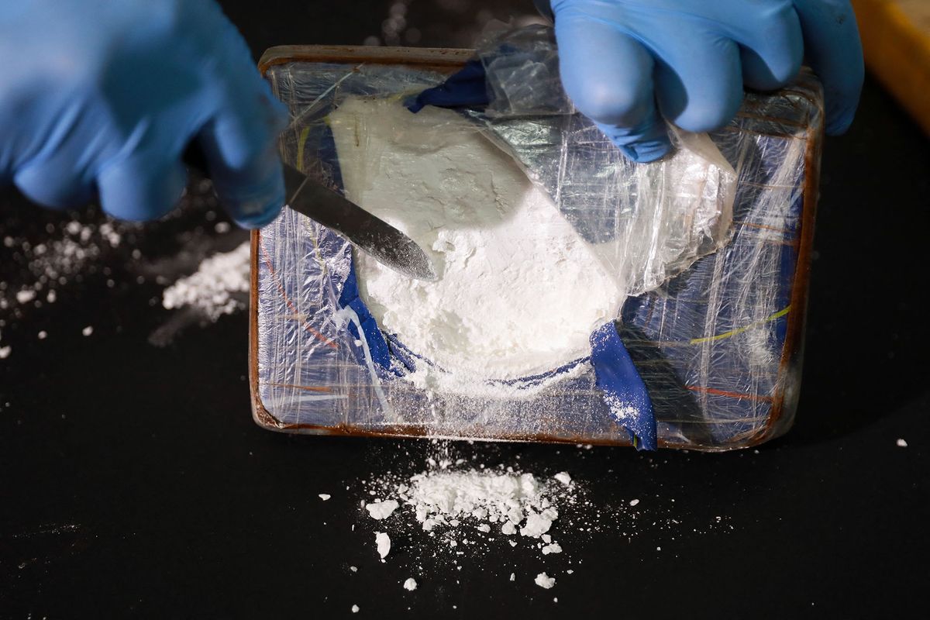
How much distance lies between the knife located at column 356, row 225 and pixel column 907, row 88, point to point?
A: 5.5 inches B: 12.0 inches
B

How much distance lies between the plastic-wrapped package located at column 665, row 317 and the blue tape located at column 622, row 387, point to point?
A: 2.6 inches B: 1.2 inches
B

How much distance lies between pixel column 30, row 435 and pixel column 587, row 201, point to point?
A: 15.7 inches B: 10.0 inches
B

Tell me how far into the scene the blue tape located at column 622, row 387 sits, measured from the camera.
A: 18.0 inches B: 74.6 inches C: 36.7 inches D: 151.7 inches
A

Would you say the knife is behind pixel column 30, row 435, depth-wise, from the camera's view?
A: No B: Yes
A

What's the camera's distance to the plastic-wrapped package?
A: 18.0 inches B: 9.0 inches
A

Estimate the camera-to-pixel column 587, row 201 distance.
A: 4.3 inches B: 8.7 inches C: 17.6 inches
C

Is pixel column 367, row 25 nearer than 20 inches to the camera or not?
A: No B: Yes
A

